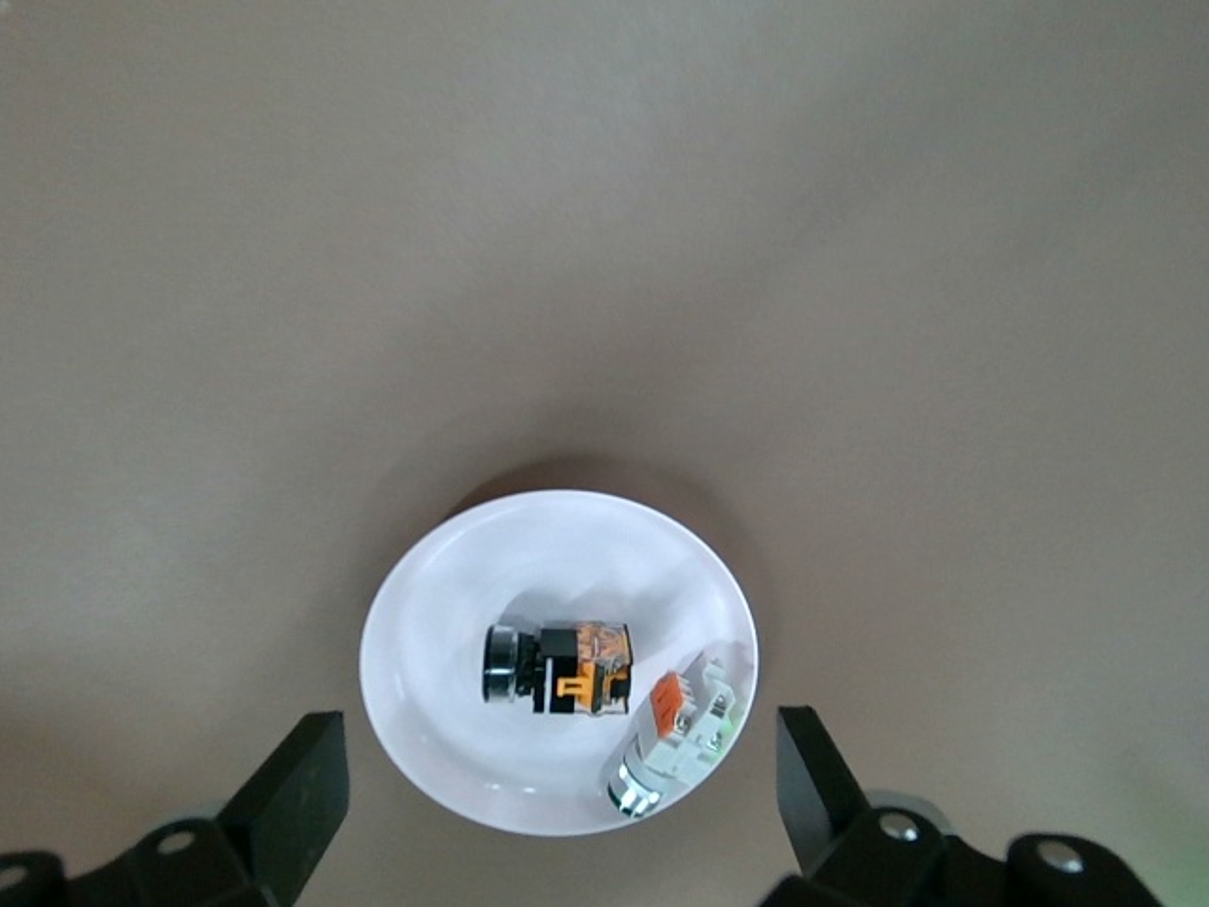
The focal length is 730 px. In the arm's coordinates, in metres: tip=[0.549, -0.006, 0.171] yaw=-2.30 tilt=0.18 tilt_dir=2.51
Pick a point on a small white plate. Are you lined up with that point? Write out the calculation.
Small white plate: pixel (539, 556)
Going straight down, the gripper lands at: (573, 474)
Gap right in the image ~ -0.016 m
Gap up in the image ~ -0.038 m
Image right, in the arm's axes = (cos(yaw), sin(yaw)) = (cos(-2.30), sin(-2.30)) = (-0.666, -0.746)
Image up, in the arm's axes = (-sin(yaw), cos(yaw)) = (0.746, -0.666)
Move = gap right * image right + gap up * image up = -0.016 * (-0.666, -0.746) + (-0.038) * (0.746, -0.666) = (-0.018, 0.037) m
Goal = tip + move = (0.549, -0.006) + (-0.018, 0.037) = (0.531, 0.031) m
Distance to move = sqrt((-0.018)**2 + 0.037**2) = 0.041 m
Lined up (within 0.02 m)? 0.041 >= 0.02, so no
